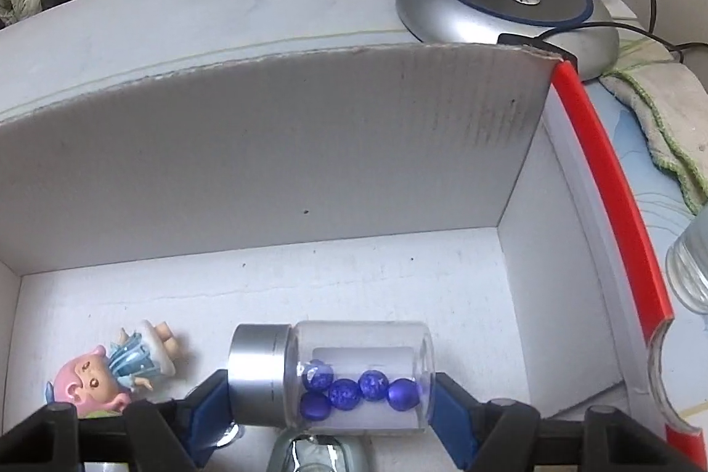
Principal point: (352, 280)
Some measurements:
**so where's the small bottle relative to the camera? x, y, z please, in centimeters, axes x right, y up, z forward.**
(-0.5, -3.1, 13.4)

